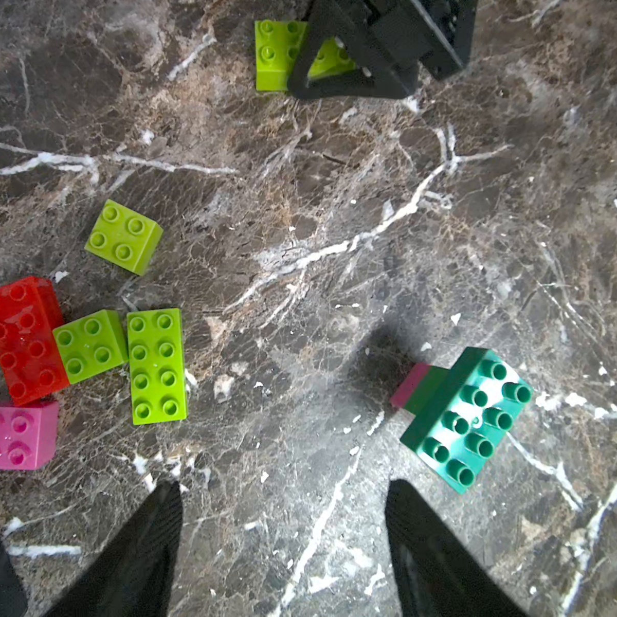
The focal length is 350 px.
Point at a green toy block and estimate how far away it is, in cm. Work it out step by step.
Position in the image: (123, 238)
Opposite edges: (112, 263), (136, 213)
Span in pixels = √((136 - 112)² + (263 - 213)²) = 55 px
True span ≈ 3.1 cm
Depth = focal length · true span / span in pixels = 350 · 3.1 / 55 = 19.7 cm
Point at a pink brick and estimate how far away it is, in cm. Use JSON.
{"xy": [17, 444], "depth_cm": 19.1}
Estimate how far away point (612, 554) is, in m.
0.235
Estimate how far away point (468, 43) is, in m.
0.162
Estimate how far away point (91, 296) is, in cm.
22.0
